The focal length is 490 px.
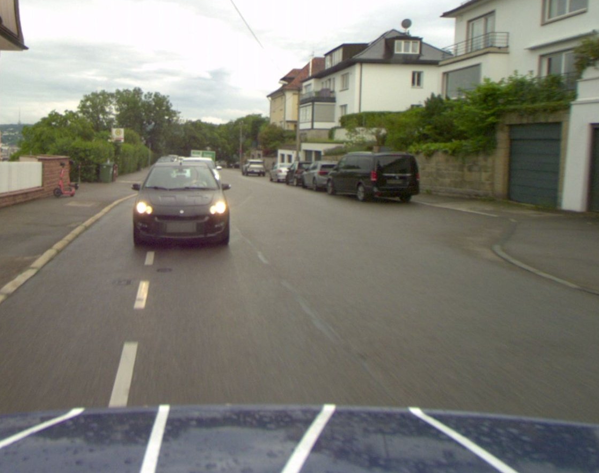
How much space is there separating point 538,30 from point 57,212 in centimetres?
2492

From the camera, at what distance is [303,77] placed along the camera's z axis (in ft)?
242

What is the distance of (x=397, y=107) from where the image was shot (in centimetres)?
4999

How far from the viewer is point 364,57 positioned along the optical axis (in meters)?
48.1

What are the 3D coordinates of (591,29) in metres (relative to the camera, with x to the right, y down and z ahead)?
(11.92, -9.03, 23.93)

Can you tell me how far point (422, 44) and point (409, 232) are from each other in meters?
43.2

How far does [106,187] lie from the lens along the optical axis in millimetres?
21373

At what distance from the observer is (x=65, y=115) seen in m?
65.0

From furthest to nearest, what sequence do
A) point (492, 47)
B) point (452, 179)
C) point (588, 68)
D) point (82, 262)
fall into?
point (492, 47) → point (452, 179) → point (588, 68) → point (82, 262)

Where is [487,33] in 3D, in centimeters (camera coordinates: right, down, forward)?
(1033, -1183, 3071)

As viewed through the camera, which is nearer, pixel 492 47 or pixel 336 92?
pixel 492 47

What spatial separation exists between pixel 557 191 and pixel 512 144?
99.0 inches

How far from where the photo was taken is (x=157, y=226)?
27.1 feet

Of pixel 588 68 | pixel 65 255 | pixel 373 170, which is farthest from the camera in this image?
pixel 373 170

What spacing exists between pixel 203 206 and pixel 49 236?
3.30 metres

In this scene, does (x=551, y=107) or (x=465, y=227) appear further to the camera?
(x=551, y=107)

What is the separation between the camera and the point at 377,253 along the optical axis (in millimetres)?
9484

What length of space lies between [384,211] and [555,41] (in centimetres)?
1462

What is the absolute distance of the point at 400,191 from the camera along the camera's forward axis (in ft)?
63.9

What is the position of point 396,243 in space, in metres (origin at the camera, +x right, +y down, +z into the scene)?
(1.74, 0.08, 10.69)

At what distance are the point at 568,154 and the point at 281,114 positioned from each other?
61.9 metres

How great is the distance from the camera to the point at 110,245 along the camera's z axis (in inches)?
344

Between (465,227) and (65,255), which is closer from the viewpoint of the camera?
(65,255)
